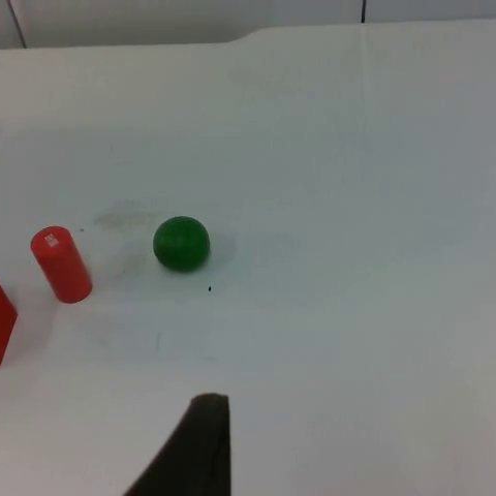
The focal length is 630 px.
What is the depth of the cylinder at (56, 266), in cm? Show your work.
Actual span ≈ 2.7 cm
Edge pixels: (44, 273), (79, 255)
Apparent span = √((79 - 44)² + (273 - 255)²) = 39 px
Depth = focal length · actual span / apparent span = 630 · 2.7 / 39 = 43.6 cm
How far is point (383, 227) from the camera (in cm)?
52.3
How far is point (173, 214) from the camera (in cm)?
54.8
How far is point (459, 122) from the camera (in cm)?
60.8
